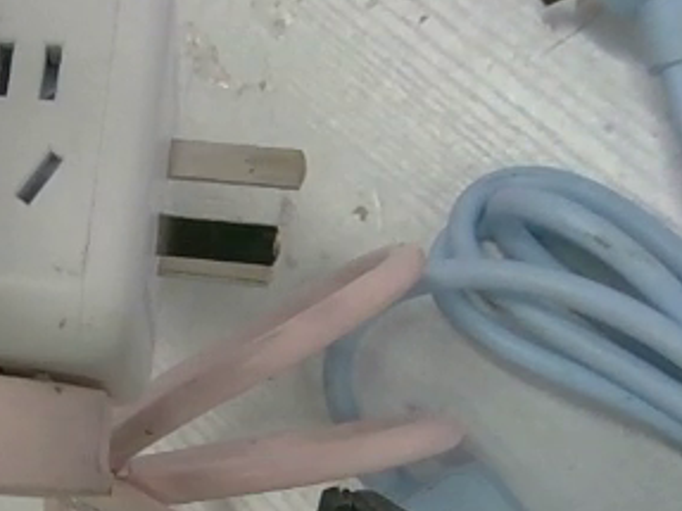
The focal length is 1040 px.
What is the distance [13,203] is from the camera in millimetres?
126

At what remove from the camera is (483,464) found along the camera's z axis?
25.5 centimetres

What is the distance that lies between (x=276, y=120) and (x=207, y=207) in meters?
0.142

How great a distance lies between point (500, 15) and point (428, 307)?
7.5 cm

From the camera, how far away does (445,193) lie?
0.280m

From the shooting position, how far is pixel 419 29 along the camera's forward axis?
0.285m

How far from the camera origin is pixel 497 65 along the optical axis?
0.281 m

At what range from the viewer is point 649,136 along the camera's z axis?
0.272 m

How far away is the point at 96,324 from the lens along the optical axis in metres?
0.125

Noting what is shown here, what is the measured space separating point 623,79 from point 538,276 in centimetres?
6.6

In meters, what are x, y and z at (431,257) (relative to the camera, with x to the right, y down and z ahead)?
(0.021, 0.001, 0.262)

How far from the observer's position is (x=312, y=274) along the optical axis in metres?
0.286

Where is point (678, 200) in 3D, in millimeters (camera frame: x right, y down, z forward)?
(77, -12, 269)

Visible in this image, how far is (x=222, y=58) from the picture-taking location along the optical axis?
11.67 inches

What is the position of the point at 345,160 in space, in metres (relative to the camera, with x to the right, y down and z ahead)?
(0.000, -0.025, 0.286)
